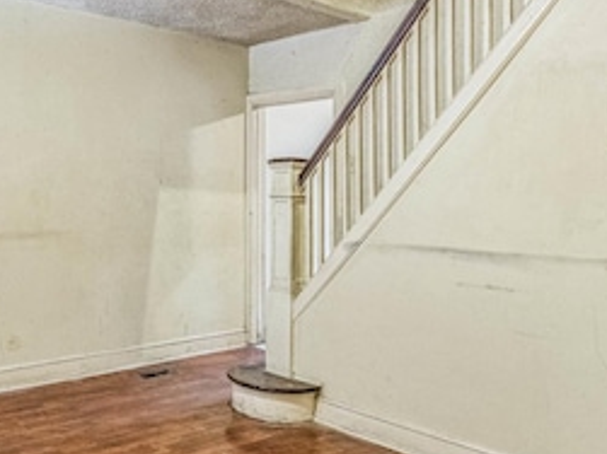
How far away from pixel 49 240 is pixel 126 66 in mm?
1449

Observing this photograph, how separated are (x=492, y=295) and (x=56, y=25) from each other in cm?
308

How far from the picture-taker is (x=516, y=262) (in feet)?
10.0

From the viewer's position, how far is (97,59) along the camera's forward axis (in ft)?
13.5

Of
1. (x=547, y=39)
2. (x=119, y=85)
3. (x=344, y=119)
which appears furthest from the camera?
(x=119, y=85)

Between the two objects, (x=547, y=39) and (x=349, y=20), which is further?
(x=349, y=20)

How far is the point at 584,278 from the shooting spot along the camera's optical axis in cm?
290

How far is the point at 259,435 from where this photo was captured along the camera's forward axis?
3.38 metres

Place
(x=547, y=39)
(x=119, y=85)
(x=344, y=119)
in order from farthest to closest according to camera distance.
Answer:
(x=119, y=85) > (x=344, y=119) > (x=547, y=39)

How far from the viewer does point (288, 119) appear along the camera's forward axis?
569 centimetres

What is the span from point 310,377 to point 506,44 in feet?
6.60

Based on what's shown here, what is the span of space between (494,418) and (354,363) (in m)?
0.71

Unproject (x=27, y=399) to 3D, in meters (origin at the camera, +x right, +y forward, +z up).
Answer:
(-1.72, 3.54, -1.10)

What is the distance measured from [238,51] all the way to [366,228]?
2.48 meters

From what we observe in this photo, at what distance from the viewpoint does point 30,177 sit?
3754 mm

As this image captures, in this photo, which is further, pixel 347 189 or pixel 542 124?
pixel 347 189

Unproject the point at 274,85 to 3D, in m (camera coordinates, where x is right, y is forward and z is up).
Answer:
(-0.30, 5.19, 1.20)

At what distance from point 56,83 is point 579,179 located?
9.90ft

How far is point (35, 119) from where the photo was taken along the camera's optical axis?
12.3 ft

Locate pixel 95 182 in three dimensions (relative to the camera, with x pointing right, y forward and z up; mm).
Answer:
(-1517, 4166, 323)

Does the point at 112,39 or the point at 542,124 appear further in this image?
the point at 112,39

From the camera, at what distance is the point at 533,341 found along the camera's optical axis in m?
3.02

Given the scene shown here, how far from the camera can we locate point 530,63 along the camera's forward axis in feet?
9.76
